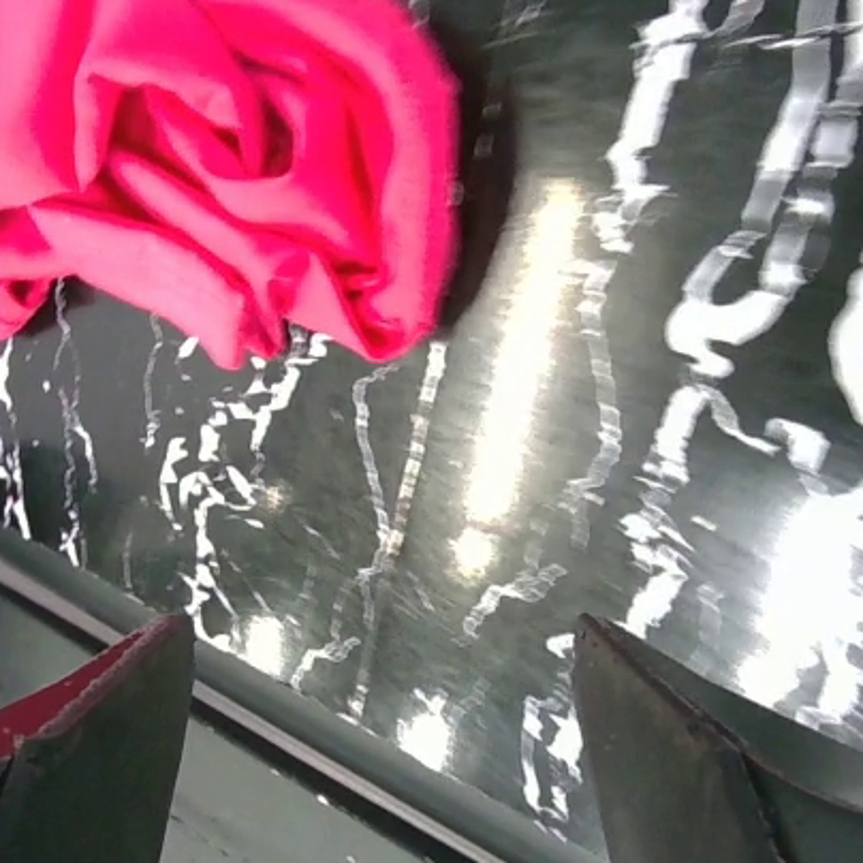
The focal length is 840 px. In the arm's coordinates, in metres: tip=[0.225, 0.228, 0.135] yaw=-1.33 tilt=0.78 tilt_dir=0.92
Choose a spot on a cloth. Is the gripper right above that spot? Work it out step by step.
Cloth: pixel (233, 165)
Where the gripper would land: (596, 487)
Offset right in the image ≈ -0.097 m
Offset up in the image ≈ 0.092 m
Image right, in the arm's axes = (cos(yaw), sin(yaw)) = (cos(-1.33), sin(-1.33)) = (0.238, -0.971)
Image up, in the arm's axes = (-sin(yaw), cos(yaw)) = (0.971, 0.238)
Move = offset right * image right + offset up * image up = -0.097 * (0.238, -0.971) + 0.092 * (0.971, 0.238) = (0.066, 0.116) m
New position = tip + move = (0.225, 0.228) + (0.066, 0.116) = (0.291, 0.344) m
Length of the move = sqrt(0.066^2 + 0.116^2) = 0.133 m
Lined up (within 0.02 m)? 0.133 >= 0.02, so no
